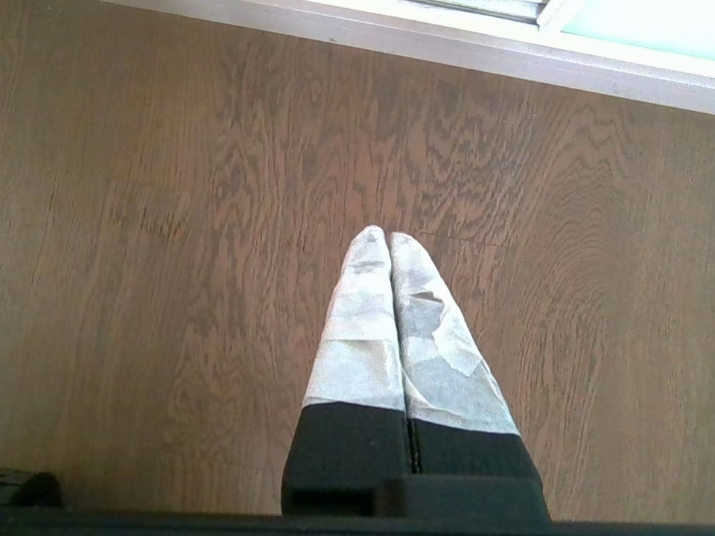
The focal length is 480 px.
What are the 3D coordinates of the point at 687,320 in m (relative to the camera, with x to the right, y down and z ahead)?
(0.447, 0.071, 0.654)

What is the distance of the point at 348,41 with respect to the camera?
0.624 m

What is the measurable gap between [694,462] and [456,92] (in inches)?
23.18

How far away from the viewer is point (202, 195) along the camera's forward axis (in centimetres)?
61.1

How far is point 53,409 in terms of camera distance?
585 millimetres

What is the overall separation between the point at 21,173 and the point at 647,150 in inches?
32.63

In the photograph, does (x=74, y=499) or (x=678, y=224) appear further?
(x=678, y=224)

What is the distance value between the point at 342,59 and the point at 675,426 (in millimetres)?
662

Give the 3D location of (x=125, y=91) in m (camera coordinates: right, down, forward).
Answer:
(-0.302, -0.230, 0.611)

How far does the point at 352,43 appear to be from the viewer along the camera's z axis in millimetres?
626

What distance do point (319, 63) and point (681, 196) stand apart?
521 millimetres

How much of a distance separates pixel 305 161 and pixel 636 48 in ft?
1.355

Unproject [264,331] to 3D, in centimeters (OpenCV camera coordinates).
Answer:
(-11.9, 8.2, 60.9)

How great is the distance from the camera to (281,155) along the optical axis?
2.035 feet

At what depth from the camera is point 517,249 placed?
63.8cm

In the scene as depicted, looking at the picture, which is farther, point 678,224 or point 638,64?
point 678,224

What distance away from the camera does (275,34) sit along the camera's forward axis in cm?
62.6

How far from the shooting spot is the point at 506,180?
25.19 inches

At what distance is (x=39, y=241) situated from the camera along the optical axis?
0.594 metres

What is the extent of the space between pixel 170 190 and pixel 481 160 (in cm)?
40.9
